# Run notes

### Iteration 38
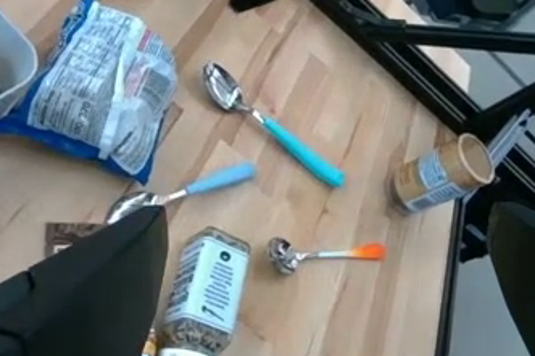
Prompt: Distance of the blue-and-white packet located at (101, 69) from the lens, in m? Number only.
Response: 0.399


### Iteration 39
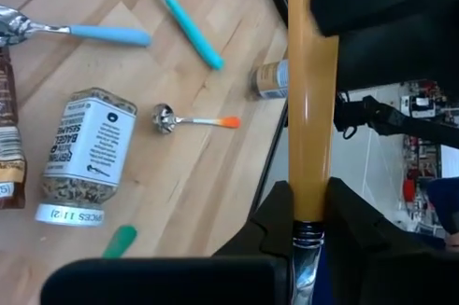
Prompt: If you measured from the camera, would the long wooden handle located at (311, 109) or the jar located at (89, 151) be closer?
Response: long wooden handle


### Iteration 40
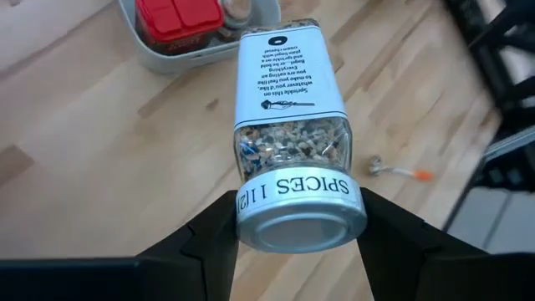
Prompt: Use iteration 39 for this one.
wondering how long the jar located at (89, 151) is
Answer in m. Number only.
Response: 0.105

